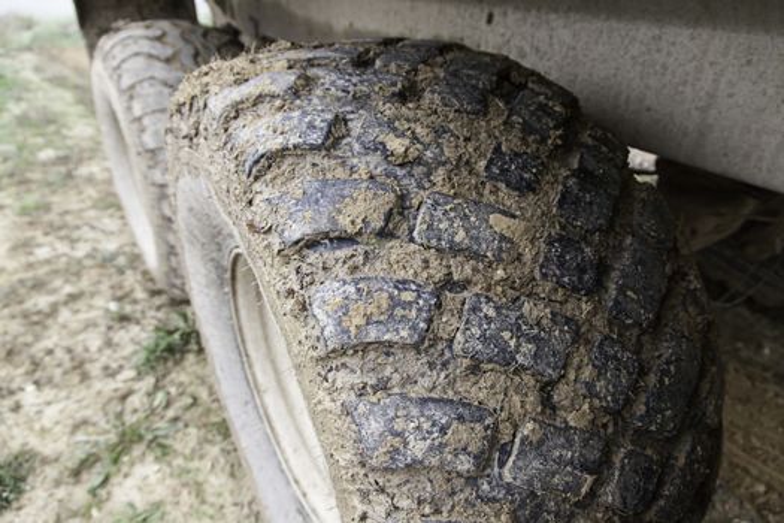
**Question:** the depth at the muddy tire at pixel (x=145, y=120) (meters)? Leave out the unit.
**Answer:** 3.97

